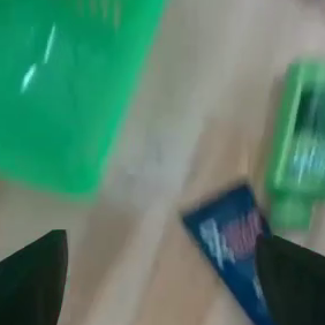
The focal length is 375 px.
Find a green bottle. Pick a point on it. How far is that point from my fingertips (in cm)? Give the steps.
Where the fingertips would meet: pixel (163, 247), depth: about 11.0 cm
Green bottle: pixel (310, 133), depth: about 20.4 cm
Ahead = object depth - fingertip depth = 20.4 - 11.0 = 9.4 cm
Right of the fingertips: about 8.9 cm
Down from the fingertips: about -4.6 cm
Straight-line distance = sqrt(ahead^2 + right^2 + down^2) = sqrt(9.4^2 + 8.9^2 + (-4.6)^2) = 13.7 cm
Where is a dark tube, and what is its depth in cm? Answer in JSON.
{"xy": [235, 248], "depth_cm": 20.8}
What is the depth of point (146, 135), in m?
0.214
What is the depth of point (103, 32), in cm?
21.1
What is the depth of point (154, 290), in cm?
21.1
